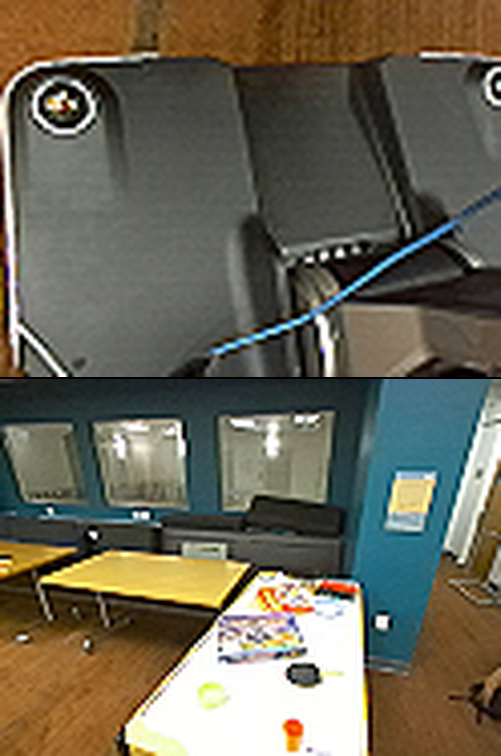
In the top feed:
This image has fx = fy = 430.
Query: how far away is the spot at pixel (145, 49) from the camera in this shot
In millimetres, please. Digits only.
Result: 721
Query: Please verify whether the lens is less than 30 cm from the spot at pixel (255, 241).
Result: no
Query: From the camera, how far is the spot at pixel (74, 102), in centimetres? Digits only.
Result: 41.1
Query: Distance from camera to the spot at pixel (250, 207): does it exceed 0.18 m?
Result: yes
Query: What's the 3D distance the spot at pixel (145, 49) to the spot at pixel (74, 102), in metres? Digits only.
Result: 0.344
